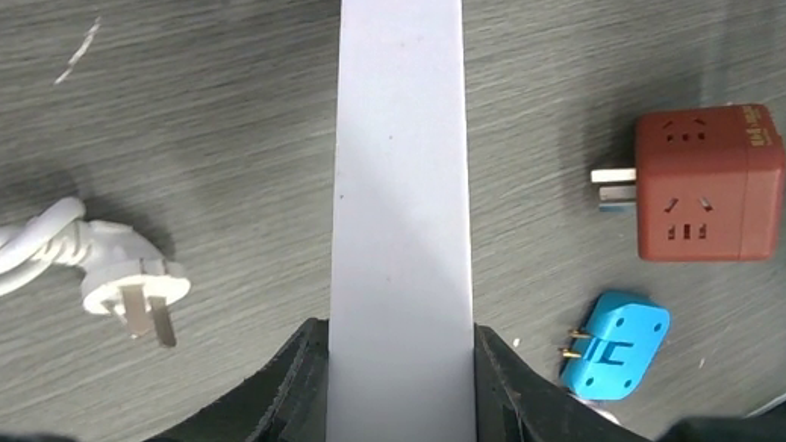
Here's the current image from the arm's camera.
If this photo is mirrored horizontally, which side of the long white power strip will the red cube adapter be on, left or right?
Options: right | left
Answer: left
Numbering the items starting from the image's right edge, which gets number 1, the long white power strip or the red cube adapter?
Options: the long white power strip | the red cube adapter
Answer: the red cube adapter
